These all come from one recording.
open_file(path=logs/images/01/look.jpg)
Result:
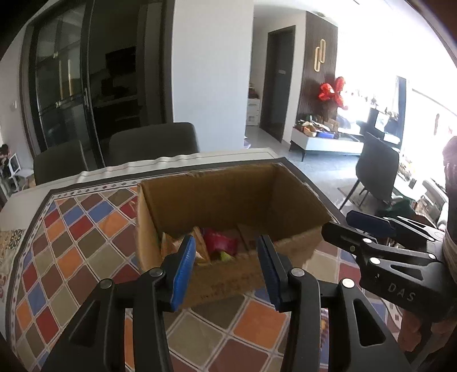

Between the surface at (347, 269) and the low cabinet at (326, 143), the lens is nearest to the surface at (347, 269).
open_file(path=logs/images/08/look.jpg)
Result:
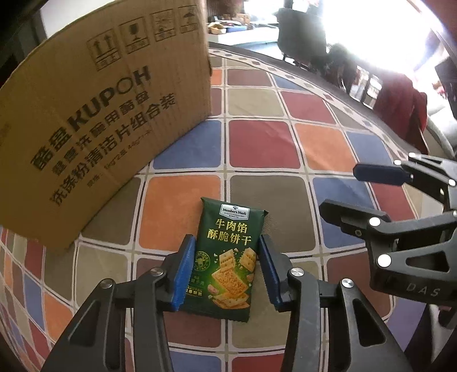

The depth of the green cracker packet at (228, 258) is 10.9 centimeters.
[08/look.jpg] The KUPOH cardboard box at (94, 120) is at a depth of 8.5 centimeters.
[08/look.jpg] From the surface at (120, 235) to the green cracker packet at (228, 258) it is 9.7 centimeters.
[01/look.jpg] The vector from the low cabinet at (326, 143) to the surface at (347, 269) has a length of 238.2 centimeters.
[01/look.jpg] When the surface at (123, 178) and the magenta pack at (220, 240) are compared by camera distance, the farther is the surface at (123, 178).
